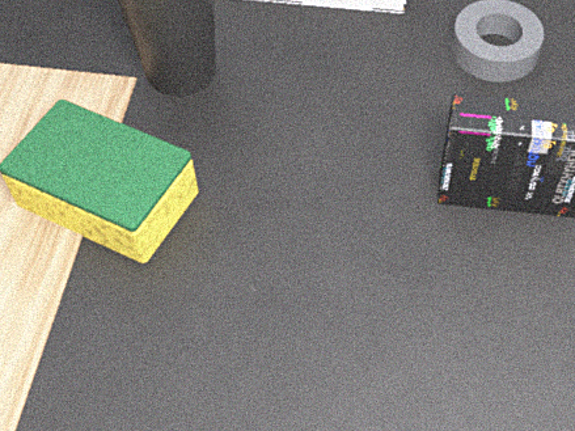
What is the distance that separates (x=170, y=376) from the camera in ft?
1.573

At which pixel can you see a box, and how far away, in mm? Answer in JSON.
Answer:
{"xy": [521, 155], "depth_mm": 487}

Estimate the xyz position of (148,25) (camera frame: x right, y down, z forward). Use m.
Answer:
(-0.082, -0.113, 0.537)

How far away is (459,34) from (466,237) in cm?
15.3

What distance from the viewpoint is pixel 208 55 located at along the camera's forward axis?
57.8 centimetres

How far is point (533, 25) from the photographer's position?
23.46 inches

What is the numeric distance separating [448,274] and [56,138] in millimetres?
240

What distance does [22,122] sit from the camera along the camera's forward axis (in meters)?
0.584

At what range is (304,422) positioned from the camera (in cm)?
46.1

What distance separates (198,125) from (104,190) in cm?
10.0

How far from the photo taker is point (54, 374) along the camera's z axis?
19.03 inches

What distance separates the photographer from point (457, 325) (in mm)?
489

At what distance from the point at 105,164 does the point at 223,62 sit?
5.41 inches

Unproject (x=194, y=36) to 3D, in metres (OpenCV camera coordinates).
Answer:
(-0.056, -0.110, 0.551)

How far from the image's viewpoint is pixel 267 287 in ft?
1.668

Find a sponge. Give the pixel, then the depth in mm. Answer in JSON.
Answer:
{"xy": [101, 178], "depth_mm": 507}
